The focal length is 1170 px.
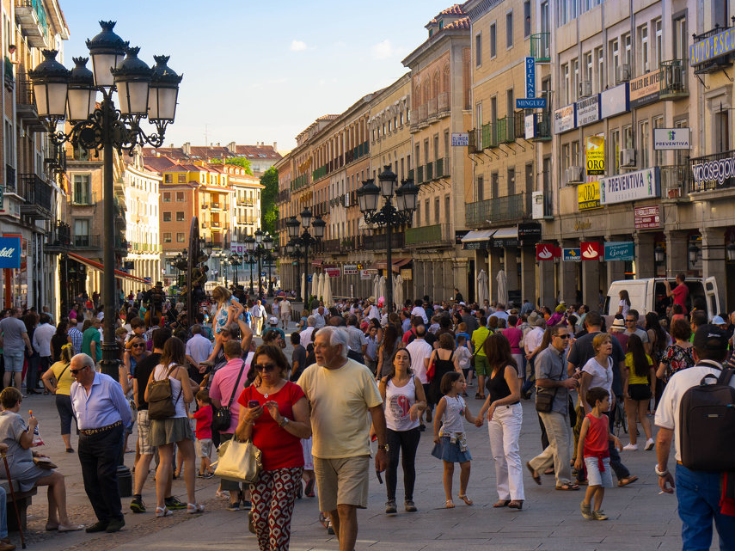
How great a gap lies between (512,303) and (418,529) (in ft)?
73.7

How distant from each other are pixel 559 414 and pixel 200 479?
15.5 ft

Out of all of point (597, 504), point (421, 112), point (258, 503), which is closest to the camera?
point (258, 503)

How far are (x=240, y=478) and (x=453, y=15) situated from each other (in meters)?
55.4

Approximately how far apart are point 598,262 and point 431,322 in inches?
597

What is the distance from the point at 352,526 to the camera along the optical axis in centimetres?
816

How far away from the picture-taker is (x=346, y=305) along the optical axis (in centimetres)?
4489

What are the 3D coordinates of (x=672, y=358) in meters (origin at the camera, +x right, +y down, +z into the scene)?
(3.59, 0.98, 13.71)

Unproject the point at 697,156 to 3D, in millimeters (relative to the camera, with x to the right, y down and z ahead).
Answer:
(8969, -3222, 31557)

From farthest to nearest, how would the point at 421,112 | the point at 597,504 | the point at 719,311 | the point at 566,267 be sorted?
the point at 421,112 > the point at 566,267 > the point at 719,311 > the point at 597,504

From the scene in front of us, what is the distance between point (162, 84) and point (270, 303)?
42451 millimetres

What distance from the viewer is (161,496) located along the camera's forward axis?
38.2 ft

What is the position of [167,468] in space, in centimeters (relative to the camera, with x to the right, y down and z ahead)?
(-196, 189, 1159)

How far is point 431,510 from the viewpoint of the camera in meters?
11.4

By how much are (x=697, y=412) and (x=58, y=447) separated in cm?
1234

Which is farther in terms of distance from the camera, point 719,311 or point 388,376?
point 719,311

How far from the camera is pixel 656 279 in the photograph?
2628 cm

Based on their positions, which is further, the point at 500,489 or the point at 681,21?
the point at 681,21

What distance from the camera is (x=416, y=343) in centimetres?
1650

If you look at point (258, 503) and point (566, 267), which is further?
point (566, 267)

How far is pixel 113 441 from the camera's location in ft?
35.2

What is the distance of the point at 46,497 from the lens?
43.8 feet

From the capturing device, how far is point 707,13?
31.2m
